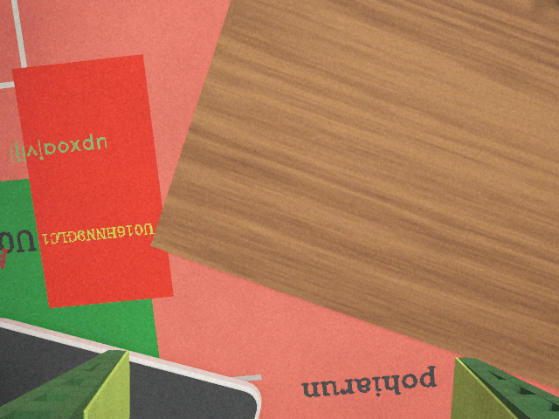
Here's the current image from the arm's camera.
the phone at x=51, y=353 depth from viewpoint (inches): 8.9
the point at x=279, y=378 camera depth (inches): 9.3
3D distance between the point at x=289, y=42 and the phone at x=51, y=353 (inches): 7.6
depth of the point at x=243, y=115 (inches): 8.8
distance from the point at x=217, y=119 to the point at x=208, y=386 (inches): 5.2
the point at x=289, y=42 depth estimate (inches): 8.6
